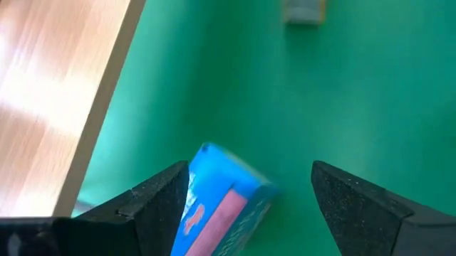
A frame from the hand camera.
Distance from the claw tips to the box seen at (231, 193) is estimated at 1.6 cm.
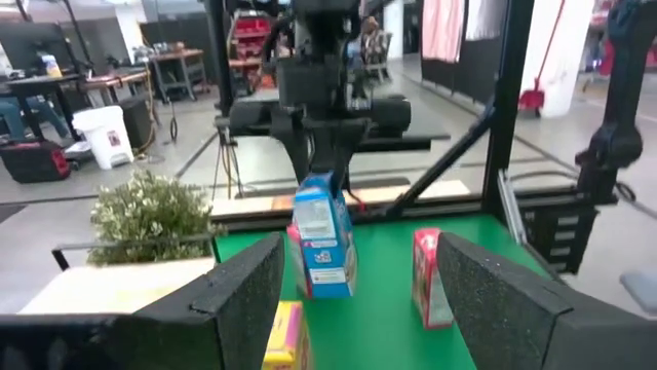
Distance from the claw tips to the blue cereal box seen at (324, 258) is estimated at 24.0 cm.
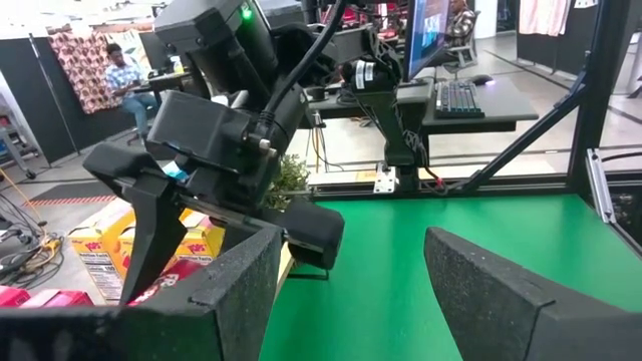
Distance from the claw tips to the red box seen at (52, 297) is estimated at 23.7 cm.
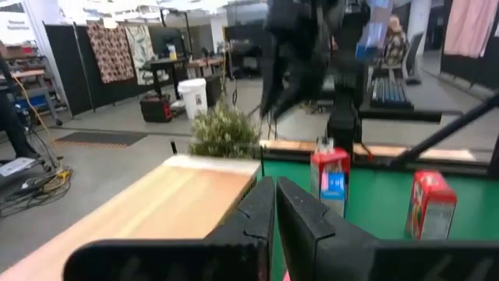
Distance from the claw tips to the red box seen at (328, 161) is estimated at 43.7 cm.
